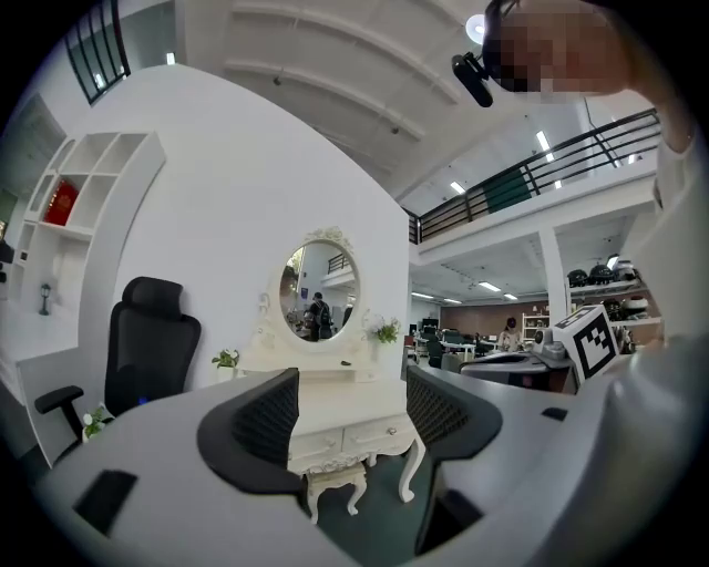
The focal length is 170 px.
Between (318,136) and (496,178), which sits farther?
(496,178)

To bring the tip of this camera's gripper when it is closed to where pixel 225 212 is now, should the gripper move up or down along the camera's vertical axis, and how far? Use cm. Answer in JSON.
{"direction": "up", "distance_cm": 44.1}

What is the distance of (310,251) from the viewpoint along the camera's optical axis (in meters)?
0.92

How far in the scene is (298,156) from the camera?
965mm

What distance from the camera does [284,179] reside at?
89.2cm

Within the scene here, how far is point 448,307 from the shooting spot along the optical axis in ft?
19.95

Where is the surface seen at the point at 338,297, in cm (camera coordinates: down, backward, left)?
(8.9, -98.8, 9.6)

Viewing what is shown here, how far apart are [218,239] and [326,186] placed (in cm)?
73.6

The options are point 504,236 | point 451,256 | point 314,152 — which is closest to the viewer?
point 314,152

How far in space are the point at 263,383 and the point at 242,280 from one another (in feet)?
2.79

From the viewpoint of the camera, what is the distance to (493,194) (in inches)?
93.13

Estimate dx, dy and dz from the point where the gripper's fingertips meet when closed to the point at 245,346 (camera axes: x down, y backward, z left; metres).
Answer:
(0.265, -0.608, 0.552)

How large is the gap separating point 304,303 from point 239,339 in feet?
1.25

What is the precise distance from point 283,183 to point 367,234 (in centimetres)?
63.6

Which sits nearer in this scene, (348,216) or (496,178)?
(348,216)

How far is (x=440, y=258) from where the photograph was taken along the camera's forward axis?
3.29 meters

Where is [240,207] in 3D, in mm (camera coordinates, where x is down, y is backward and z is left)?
(-413, -769, 623)

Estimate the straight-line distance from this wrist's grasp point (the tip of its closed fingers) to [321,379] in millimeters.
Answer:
834

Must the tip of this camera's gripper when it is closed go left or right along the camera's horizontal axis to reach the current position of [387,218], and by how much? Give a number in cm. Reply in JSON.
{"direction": "right", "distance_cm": 25.2}

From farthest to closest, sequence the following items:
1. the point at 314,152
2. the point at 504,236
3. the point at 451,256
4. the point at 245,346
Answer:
the point at 451,256 → the point at 504,236 → the point at 314,152 → the point at 245,346

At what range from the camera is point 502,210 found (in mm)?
2095

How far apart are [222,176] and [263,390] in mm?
1218

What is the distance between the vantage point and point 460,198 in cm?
307.0

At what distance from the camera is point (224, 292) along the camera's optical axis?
716 mm

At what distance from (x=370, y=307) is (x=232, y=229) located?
91.8 centimetres

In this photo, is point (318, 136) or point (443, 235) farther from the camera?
point (443, 235)

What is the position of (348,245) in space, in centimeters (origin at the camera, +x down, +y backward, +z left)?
(-22.7, -99.8, 3.7)
